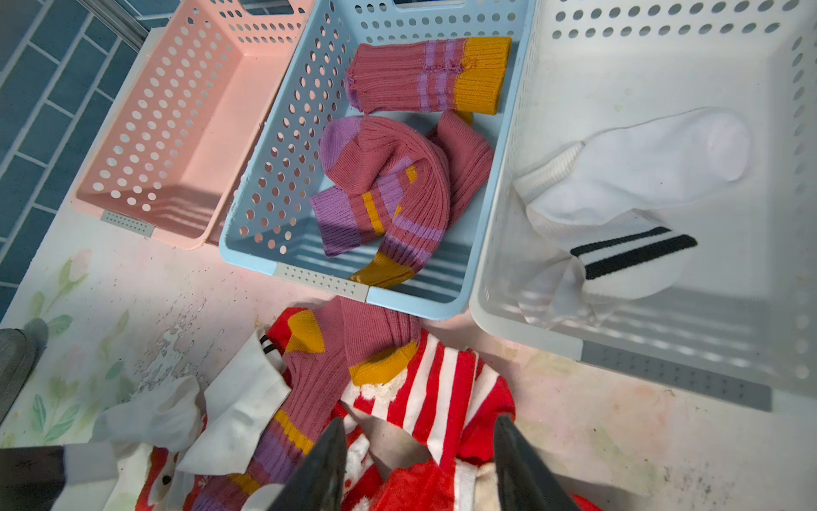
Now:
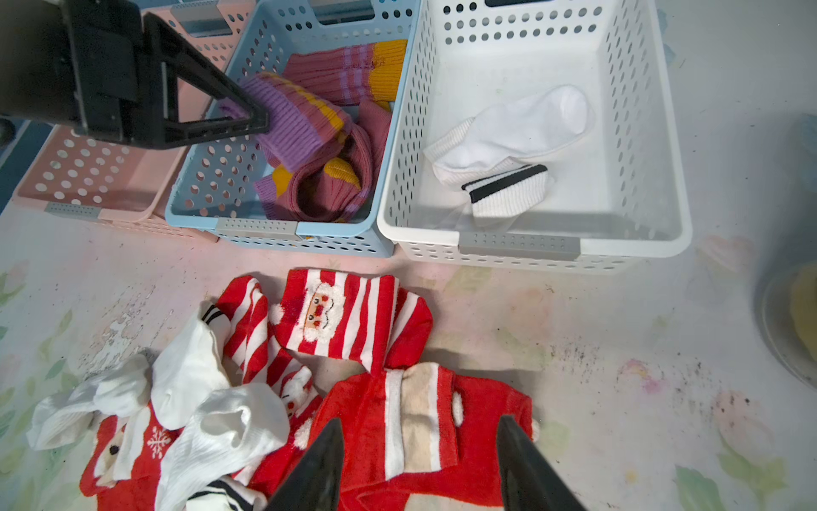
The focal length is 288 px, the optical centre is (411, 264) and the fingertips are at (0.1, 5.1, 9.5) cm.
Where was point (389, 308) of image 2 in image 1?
[467, 392]
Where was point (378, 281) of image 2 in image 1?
[455, 355]
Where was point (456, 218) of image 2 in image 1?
[554, 282]
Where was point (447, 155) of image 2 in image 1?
[547, 196]
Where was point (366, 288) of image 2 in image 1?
[436, 354]
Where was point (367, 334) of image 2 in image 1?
[436, 415]
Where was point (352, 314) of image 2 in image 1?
[417, 379]
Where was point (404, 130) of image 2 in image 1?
[504, 172]
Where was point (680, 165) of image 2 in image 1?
out of view
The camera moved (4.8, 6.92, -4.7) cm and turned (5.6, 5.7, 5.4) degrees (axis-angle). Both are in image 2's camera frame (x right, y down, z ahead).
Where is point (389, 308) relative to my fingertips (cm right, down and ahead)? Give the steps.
Match in image 1: (467, 392)
Lens distortion: small
With the camera's turn undone = (467, 392) rotated by (-5.6, -5.7, -5.4) degrees = (453, 420)
Disparity in y = 420 - 308 = 112 px
Pixels from centre = 420 - 264 = 156 px
Depth = (focal length × move down - pixels from centre × move ahead) / disparity = (288 × 6.92 - 156 × (-4.7)) / 112 = (1992.96 - (-733.2)) / 112 = 2726.16 / 112 = 24.3 cm
Right of the camera ≈ -1.9 cm
Down from the camera ≈ 3.4 cm
Offset = (right, down, depth) - fingertips = (-1.9, 3.4, 24.3) - (0.1, 5.1, 9.5) = (-2.0, -1.7, 14.8) cm
Would the fingertips close on that exact spot? no
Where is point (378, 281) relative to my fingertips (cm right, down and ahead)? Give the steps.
Match in image 1: (455, 355)
Lens distortion: small
With the camera's turn undone = (455, 355) rotated by (-5.6, -5.7, -5.4) degrees = (437, 382)
Disparity in y = 382 - 281 = 101 px
Pixels from centre = 382 - 264 = 118 px
Depth = (focal length × move down - pixels from centre × move ahead) / disparity = (288 × 6.92 - 118 × (-4.7)) / 101 = (1992.96 - (-554.6)) / 101 = 2547.56 / 101 = 25.2 cm
Right of the camera = (x - centre x) × depth / focal length = (378 - 411) × 25.2 / 288 = -2.9 cm
Down from the camera = (y - centre y) × depth / focal length = (281 - 264) × 25.2 / 288 = 1.5 cm
Offset = (right, down, depth) - fingertips = (-2.9, 1.5, 25.2) - (0.1, 5.1, 9.5) = (-3.0, -3.6, 15.7) cm
Would the fingertips close on that exact spot? no
